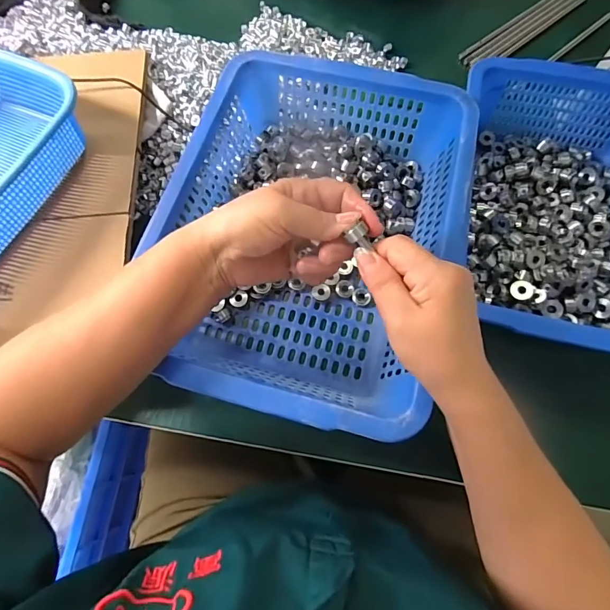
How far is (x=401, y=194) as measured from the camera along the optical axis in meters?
0.457

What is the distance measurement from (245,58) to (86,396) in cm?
36.6

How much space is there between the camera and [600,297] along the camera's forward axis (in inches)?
16.70

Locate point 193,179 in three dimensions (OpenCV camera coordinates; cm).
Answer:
(-11.2, -12.7, 39.9)

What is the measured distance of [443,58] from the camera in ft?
1.829

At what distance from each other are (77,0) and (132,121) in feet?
0.981

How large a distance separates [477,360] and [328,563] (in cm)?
15.4

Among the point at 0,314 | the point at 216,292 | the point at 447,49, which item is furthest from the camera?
the point at 447,49

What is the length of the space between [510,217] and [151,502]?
1.807 ft

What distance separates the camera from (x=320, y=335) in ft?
1.470

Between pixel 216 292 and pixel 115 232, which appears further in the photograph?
pixel 115 232

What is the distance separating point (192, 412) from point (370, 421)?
0.200 m

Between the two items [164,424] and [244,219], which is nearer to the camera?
[244,219]

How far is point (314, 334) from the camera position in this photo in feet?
1.471

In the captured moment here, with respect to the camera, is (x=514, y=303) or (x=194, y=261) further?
(x=514, y=303)

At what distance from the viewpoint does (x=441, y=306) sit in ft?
0.857

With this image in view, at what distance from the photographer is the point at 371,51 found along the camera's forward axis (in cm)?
55.6

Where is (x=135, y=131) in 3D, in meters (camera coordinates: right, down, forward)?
(-0.202, -0.208, 0.466)

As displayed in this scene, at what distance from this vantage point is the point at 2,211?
1.232ft

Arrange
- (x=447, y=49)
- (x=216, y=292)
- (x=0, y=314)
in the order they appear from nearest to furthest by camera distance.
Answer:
(x=216, y=292), (x=0, y=314), (x=447, y=49)

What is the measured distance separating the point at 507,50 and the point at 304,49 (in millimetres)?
297

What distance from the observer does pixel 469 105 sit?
39.9cm

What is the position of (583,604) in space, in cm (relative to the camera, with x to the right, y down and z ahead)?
(18.0, 19.0, 29.1)
